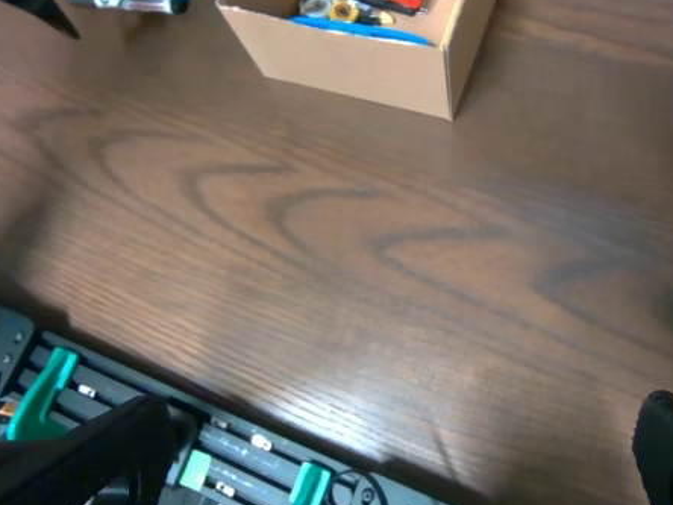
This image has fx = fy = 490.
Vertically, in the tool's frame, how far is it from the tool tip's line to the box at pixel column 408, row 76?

Up: 0.034 m.

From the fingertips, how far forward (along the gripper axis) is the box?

0.337 m.

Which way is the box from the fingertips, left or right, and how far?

Right: 0.005 m.

